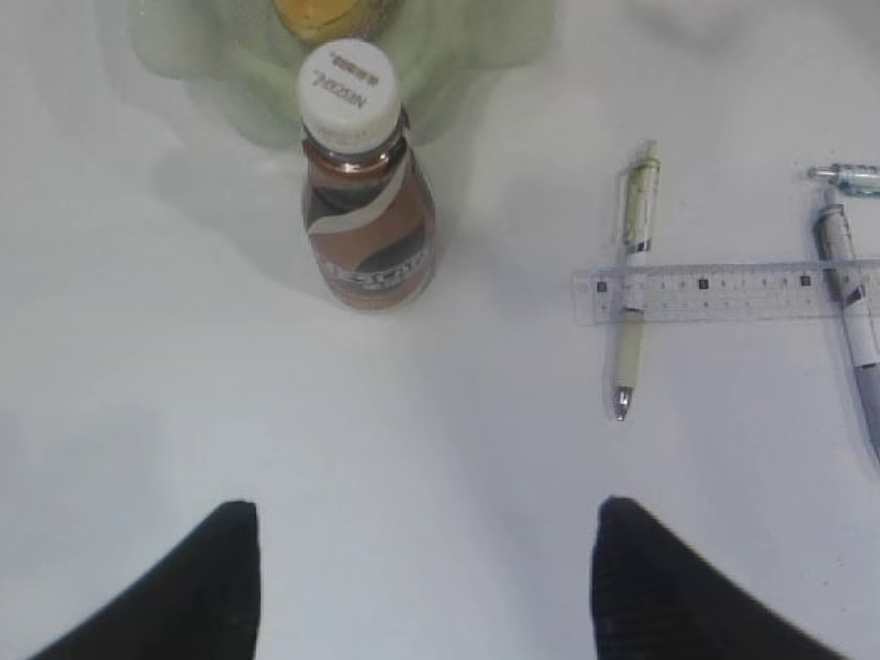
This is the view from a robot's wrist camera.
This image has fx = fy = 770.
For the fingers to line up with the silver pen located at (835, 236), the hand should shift two hundred nine millimetres right.
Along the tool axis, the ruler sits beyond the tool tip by two hundred seventy-six millimetres.
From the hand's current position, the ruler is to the right.
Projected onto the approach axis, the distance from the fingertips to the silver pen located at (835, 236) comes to two hundred eighty-eight millimetres.
